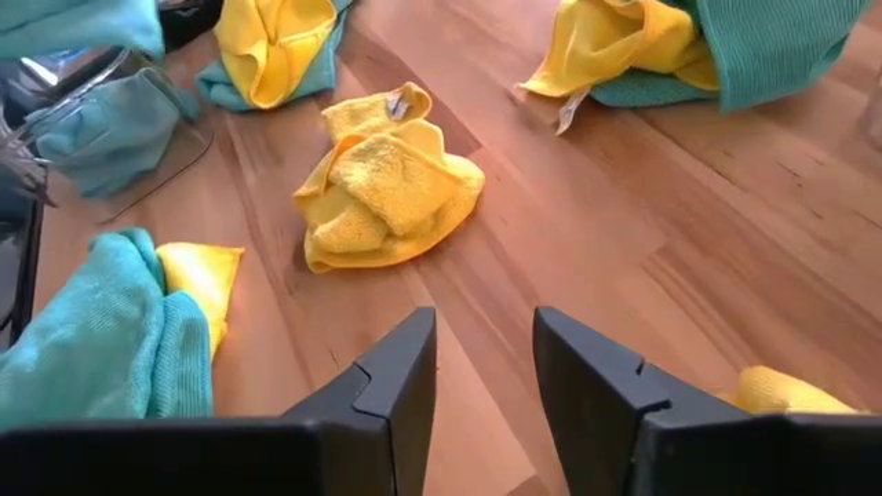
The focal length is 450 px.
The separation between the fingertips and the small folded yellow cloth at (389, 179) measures 18.5 cm.
